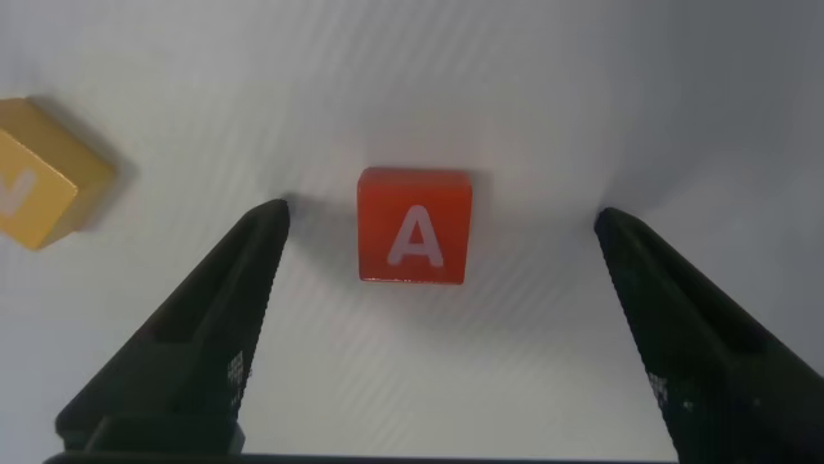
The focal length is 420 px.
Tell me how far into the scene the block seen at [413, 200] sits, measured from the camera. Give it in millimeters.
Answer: Depth: 110 mm.
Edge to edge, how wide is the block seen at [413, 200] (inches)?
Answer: About 1.2 in, judging by the image.
